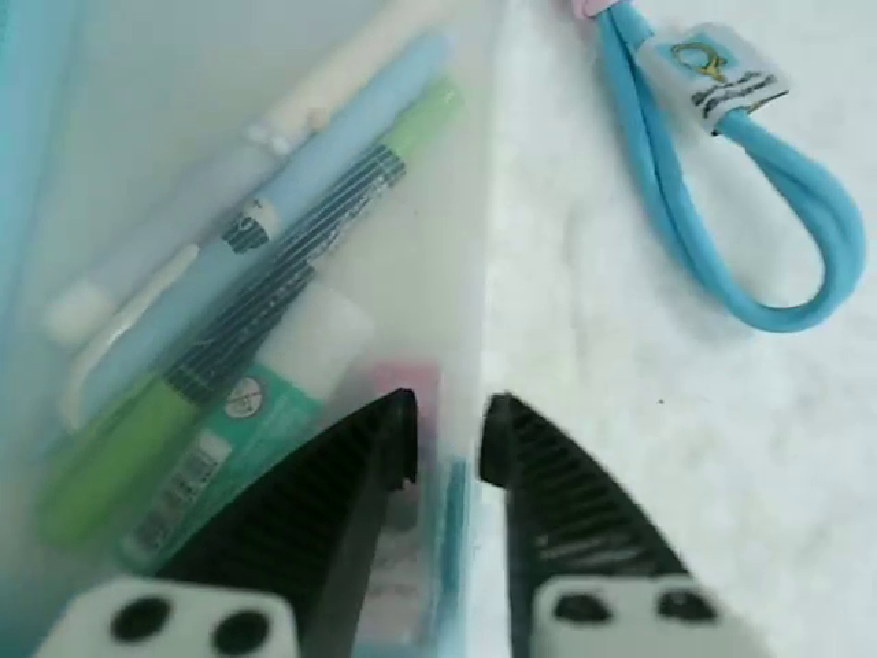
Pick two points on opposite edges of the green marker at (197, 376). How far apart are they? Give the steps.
Actual size ~ 14.3 cm
Opposite edges: (43, 533), (450, 120)
Size in the image = sqrt((450 - 43)**2 + (533 - 120)**2) = 580 px
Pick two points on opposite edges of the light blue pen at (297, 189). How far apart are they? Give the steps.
Actual size ~ 13.9 cm
Opposite edges: (62, 415), (449, 44)
Size in the image = sqrt((449 - 62)**2 + (415 - 44)**2) = 536 px
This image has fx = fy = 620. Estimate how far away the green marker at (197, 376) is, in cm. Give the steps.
Depth = focal length * actual size / size in the image = 620 * 14.3 / 580 = 15.3 cm
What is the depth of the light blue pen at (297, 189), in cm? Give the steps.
Depth = focal length * actual size / size in the image = 620 * 13.9 / 536 = 16.1 cm
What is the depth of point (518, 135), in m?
0.171
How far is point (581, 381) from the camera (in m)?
0.159
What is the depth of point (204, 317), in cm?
15.5
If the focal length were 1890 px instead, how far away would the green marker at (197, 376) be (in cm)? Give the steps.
Depth = focal length * actual size / size in the image = 1890 * 14.3 / 580 = 46.6 cm
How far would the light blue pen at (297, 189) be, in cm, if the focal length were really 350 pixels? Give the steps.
Depth = focal length * actual size / size in the image = 350 * 13.9 / 536 = 9.1 cm
